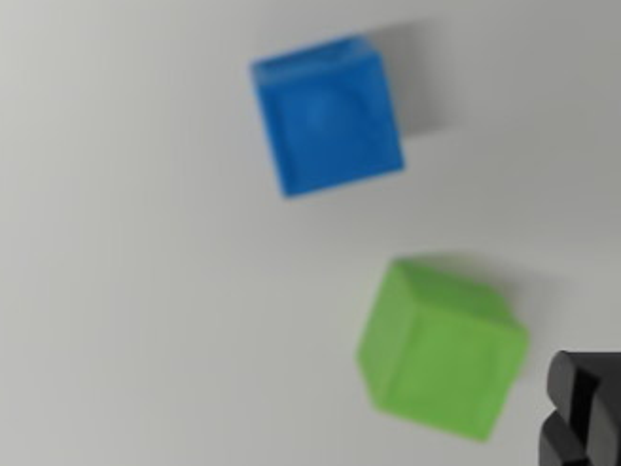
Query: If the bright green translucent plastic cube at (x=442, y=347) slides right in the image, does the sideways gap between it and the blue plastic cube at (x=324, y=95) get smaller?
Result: no
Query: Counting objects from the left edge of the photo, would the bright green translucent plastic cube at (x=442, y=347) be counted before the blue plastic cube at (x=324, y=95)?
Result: no
